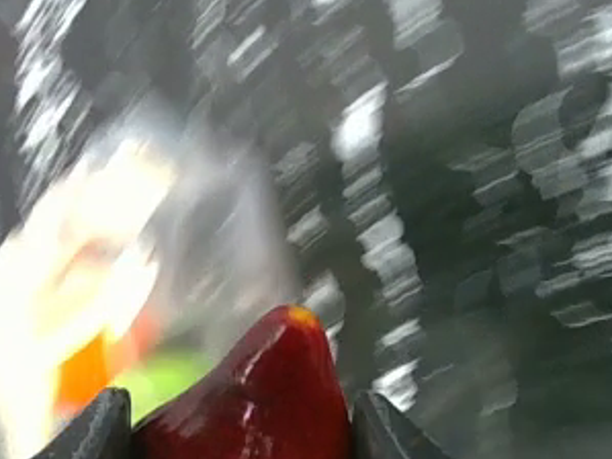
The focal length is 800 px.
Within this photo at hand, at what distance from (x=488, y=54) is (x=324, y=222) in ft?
0.335

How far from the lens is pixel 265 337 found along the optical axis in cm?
13.5

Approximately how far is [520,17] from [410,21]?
0.051 meters

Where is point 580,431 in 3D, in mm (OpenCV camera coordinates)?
(104, 77, 304)

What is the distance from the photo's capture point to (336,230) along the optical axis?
0.376 meters

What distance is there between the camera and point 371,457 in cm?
12.1

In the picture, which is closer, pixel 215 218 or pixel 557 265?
pixel 557 265

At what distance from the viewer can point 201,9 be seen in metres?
0.444

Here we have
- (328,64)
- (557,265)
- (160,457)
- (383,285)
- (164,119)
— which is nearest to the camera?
(160,457)

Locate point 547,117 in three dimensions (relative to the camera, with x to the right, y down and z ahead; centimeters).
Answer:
(9.6, -4.4, 33.1)

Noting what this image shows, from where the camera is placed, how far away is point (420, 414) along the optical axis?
0.340 m

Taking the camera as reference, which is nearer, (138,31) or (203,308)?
(203,308)

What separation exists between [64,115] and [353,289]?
0.235m

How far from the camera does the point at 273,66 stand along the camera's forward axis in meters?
0.411

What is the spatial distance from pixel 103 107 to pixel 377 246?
8.08 inches

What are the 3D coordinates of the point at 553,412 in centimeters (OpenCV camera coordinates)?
(9.6, 7.1, 31.1)

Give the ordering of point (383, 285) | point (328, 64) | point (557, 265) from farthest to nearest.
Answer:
point (328, 64) → point (383, 285) → point (557, 265)

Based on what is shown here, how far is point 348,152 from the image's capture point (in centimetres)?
37.9

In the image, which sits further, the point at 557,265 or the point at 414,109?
the point at 414,109

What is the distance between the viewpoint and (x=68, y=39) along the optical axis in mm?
503

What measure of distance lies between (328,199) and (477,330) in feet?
0.312

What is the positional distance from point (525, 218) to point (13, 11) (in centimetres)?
38.0

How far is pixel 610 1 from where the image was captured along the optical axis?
325 mm
